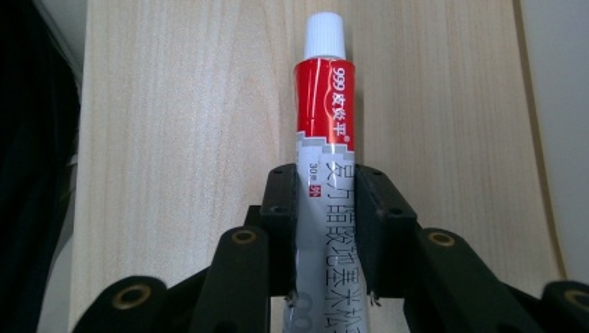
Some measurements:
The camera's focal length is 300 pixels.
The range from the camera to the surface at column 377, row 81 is 121 mm.
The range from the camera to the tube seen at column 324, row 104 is 84 mm.
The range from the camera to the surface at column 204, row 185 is 118 mm.
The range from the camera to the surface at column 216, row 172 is 119 mm.
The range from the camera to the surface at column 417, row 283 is 67 mm.
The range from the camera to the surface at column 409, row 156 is 117 mm.
